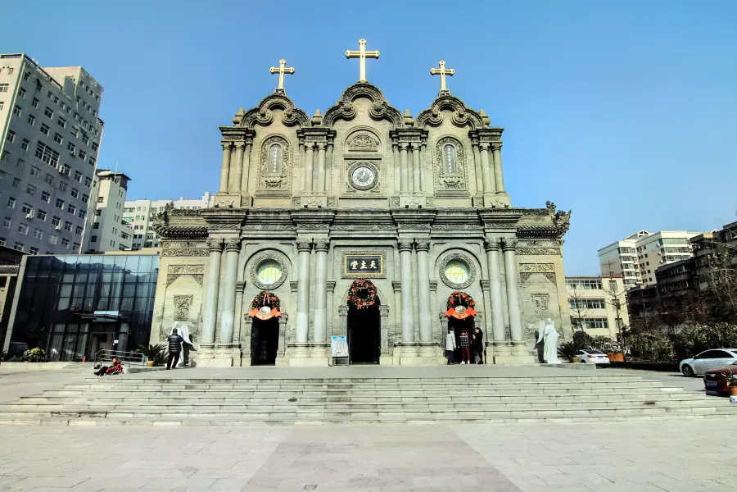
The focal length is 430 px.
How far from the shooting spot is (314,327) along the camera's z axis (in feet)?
80.4

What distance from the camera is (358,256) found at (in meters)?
26.1

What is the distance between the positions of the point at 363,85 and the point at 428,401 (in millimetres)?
21870

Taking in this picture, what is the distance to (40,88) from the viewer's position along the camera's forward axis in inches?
2240

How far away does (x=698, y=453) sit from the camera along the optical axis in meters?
8.61

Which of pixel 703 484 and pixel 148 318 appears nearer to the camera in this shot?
pixel 703 484

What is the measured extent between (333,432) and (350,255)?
50.7 ft

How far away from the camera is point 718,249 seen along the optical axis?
58.7 metres

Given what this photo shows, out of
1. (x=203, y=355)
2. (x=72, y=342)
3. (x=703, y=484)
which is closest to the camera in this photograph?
(x=703, y=484)

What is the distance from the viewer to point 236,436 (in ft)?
35.3

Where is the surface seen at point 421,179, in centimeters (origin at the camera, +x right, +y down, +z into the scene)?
(338, -427, 2752)

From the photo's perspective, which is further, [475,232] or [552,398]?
[475,232]

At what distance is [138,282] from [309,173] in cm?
2705

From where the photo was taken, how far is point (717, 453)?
28.4 feet

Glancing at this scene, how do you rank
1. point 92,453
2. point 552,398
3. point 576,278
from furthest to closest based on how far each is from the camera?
point 576,278, point 552,398, point 92,453

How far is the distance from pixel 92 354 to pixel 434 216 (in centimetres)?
3711

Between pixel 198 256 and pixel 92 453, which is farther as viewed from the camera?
pixel 198 256

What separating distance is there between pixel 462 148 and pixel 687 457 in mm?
22819

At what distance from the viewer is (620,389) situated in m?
14.9

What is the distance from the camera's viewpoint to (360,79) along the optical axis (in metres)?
29.1

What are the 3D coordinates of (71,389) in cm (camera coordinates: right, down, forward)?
(-1049, 505, 1520)

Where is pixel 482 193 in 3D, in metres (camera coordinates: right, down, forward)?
(7.31, -3.33, 27.50)

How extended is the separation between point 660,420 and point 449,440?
24.5ft
